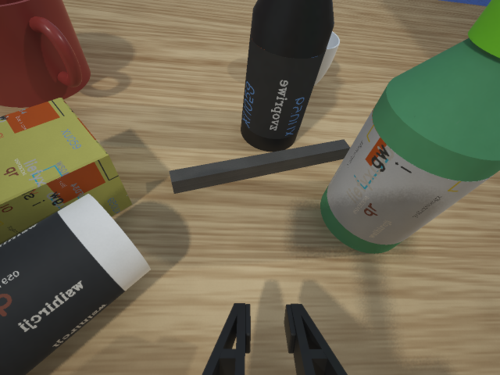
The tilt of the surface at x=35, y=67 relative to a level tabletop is 90°.
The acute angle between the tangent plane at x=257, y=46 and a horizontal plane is 89°.
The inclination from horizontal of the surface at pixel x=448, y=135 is 56°.
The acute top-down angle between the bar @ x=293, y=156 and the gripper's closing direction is 19°.
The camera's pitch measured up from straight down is 37°.
